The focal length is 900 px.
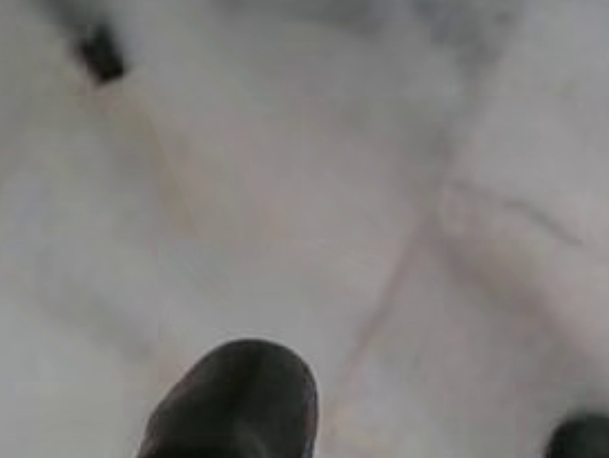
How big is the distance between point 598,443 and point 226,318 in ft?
0.86

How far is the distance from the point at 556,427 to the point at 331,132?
24.8 cm

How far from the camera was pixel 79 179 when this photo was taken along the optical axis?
0.65 metres

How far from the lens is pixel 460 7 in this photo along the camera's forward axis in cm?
61.0

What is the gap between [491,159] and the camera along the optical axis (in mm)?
602

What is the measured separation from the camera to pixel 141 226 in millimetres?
638

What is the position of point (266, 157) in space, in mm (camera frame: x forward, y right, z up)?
(626, -22, 45)

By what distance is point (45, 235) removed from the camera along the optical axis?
25.55 inches

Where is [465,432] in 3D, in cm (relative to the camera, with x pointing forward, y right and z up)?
(59.3, 10.8, -13.7)

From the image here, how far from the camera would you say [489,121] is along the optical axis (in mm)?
604

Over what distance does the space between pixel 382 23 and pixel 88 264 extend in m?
0.25

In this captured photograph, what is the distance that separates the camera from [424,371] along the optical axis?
60.1 centimetres

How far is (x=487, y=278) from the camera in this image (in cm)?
59.8

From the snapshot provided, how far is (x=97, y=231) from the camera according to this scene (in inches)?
25.31

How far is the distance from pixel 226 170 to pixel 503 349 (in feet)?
0.72

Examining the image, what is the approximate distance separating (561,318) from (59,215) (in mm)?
344

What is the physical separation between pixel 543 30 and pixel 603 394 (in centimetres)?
24.4

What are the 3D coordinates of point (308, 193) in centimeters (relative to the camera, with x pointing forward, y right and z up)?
(62.1, 0.5, 2.2)
